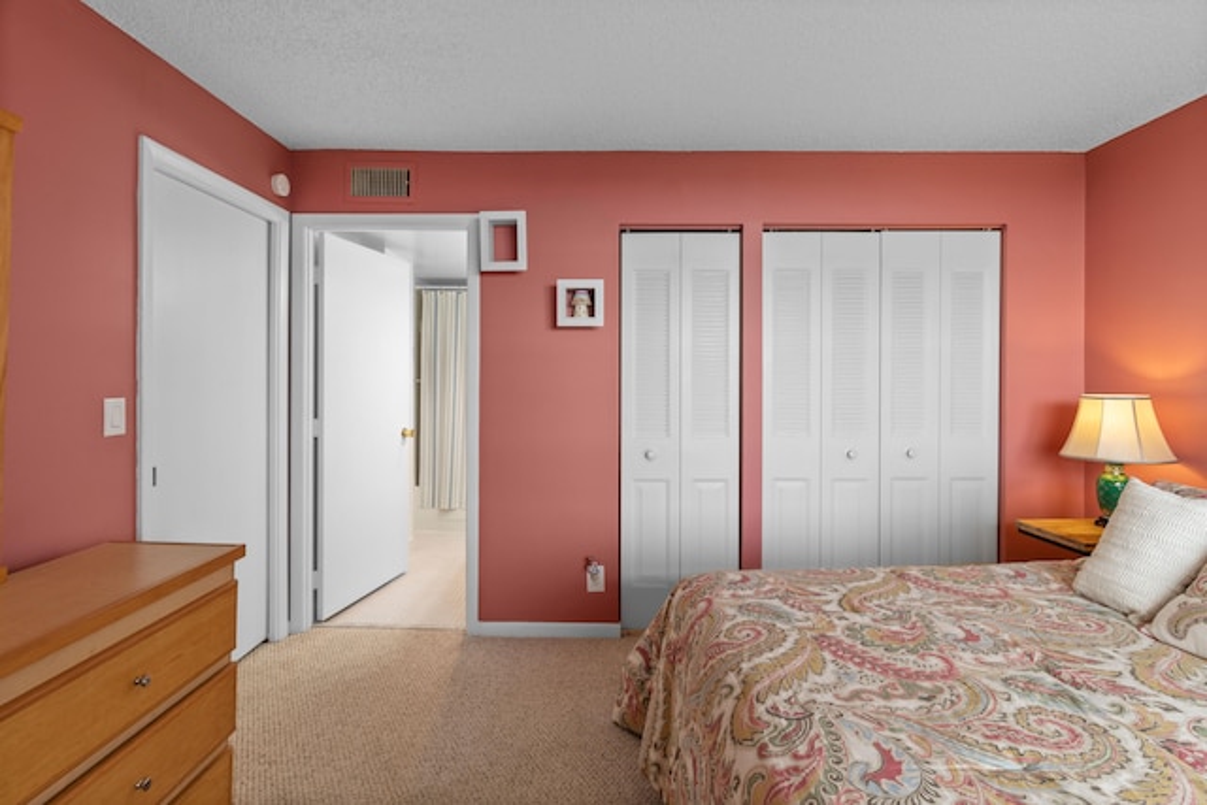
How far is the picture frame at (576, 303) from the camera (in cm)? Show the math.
Opposite edges: (555, 303), (604, 303)
Actual span ~ 24.7 cm
Span in the image = 604 - 555 = 49 px
Focal length ~ 620 px
Depth = focal length * actual span / span in the image = 620 * 24.7 / 49 = 312.5 cm
